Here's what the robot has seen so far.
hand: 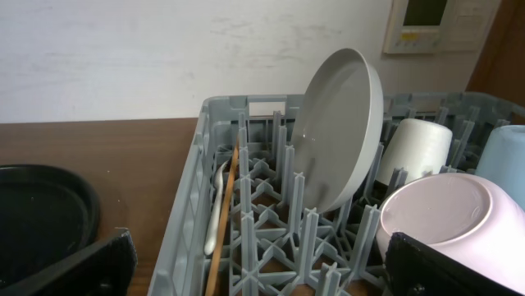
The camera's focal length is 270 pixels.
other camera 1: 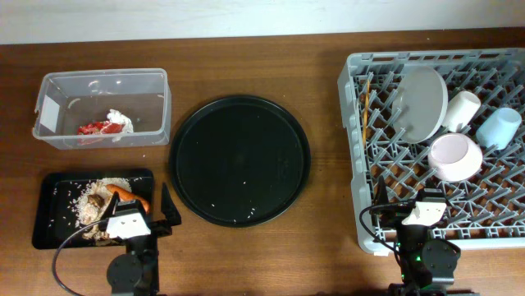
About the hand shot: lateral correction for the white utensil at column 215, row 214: Left.
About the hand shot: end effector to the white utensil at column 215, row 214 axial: 16.6cm.
